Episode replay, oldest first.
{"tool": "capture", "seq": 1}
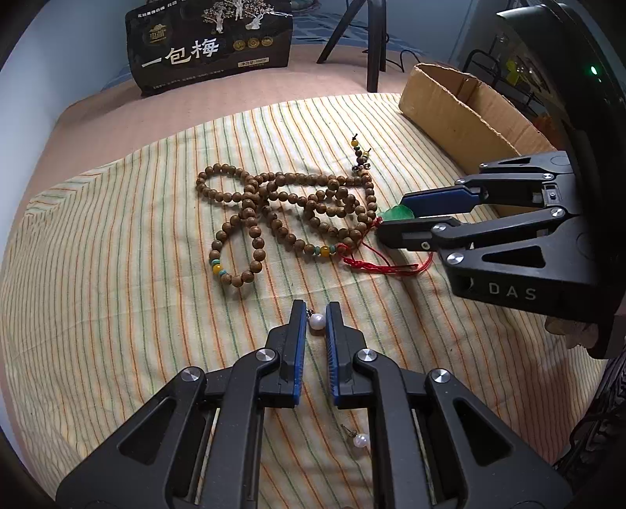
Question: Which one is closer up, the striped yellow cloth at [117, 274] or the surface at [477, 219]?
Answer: The closer one is the striped yellow cloth at [117, 274].

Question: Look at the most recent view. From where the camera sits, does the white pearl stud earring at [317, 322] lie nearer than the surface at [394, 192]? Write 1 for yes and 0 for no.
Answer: 1

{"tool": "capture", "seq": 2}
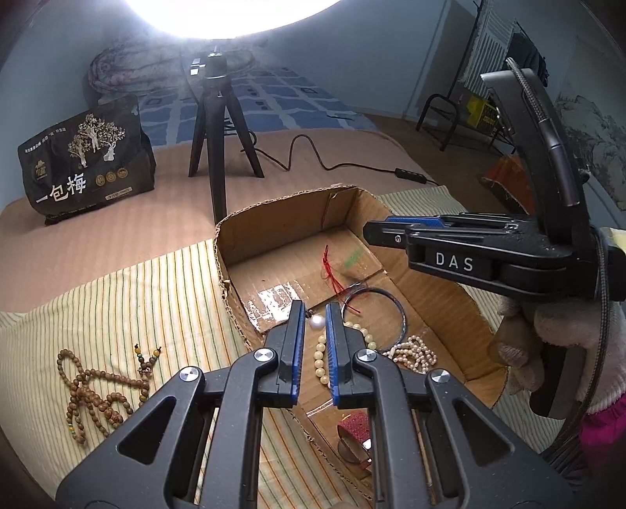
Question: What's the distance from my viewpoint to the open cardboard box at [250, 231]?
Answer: It's about 0.220 m away.

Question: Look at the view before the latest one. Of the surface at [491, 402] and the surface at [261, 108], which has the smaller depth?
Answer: That's the surface at [491, 402].

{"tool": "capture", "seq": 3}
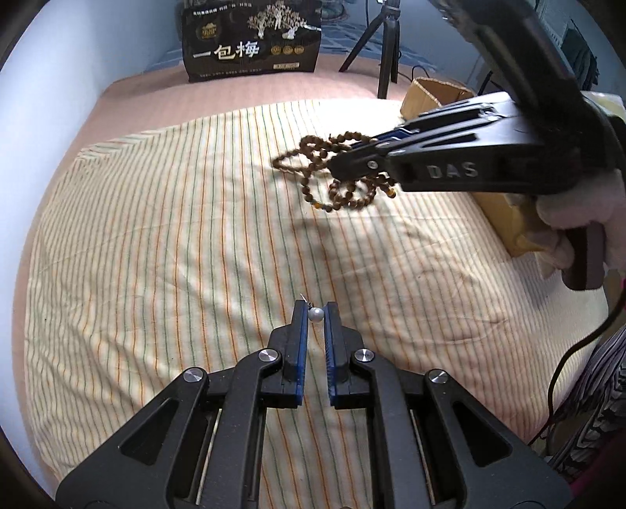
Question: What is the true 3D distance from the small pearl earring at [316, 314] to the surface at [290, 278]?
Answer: Looks like 0.050 m.

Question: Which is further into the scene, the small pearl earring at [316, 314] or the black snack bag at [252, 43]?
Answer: The black snack bag is deeper.

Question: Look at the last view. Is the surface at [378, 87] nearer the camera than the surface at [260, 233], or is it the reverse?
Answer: The nearer one is the surface at [260, 233].

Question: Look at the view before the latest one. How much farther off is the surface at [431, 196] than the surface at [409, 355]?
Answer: 0.199 m more distance.

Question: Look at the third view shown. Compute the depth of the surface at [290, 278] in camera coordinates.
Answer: It's about 0.164 m away.

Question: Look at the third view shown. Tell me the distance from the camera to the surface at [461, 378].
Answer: Roughly 0.137 m.

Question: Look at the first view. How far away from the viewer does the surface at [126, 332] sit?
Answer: About 0.103 m.

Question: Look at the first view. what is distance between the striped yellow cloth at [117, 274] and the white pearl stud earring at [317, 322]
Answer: Somewhere around 0.131 m.

